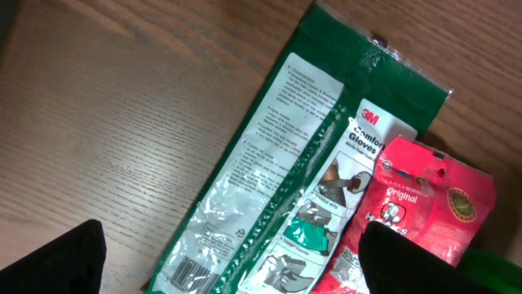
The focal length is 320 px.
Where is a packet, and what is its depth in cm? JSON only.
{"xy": [345, 97], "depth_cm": 25.1}
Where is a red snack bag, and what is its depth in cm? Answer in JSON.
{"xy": [428, 197], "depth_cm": 24.9}
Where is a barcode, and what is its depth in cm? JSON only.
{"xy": [192, 279], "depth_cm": 27.9}
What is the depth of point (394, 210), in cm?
24.9
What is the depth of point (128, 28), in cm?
24.4
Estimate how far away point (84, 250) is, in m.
0.084
